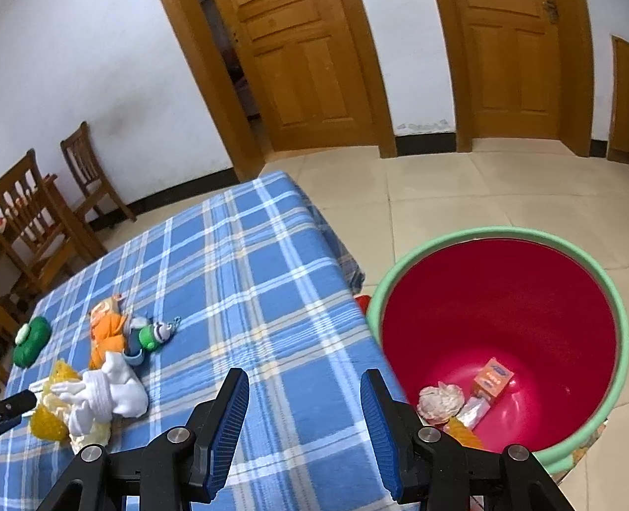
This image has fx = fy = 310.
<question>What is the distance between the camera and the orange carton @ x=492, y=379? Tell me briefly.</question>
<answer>Maybe 13.7 in.</answer>
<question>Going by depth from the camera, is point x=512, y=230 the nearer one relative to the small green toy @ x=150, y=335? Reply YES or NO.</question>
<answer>NO</answer>
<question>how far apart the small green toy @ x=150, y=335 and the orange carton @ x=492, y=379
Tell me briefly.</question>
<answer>That's roughly 16.6 in.</answer>
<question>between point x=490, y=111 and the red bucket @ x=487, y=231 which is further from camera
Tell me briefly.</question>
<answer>That would be point x=490, y=111.</answer>
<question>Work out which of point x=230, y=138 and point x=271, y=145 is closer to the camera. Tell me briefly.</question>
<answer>That's point x=230, y=138.</answer>
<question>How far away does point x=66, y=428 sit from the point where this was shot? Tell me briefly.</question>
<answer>About 6.6 in.</answer>
